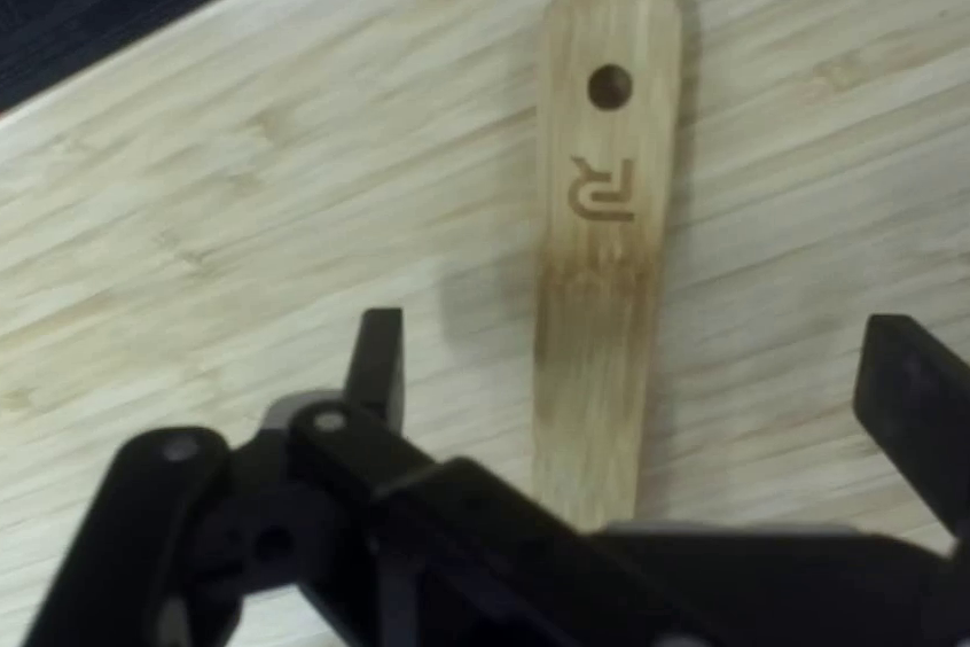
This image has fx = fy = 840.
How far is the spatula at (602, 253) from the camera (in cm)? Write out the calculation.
Physical size ~ 2.3 cm
Opposite edges: (538, 248), (661, 259)
Size in pixels = sqrt((661 - 538)**2 + (259 - 248)**2) = 123 px
Depth = focal length * physical size / size in pixels = 840 * 2.3 / 123 = 15.7 cm
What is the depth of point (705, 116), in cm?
16.2
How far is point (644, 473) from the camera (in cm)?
20.2
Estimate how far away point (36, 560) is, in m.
0.233
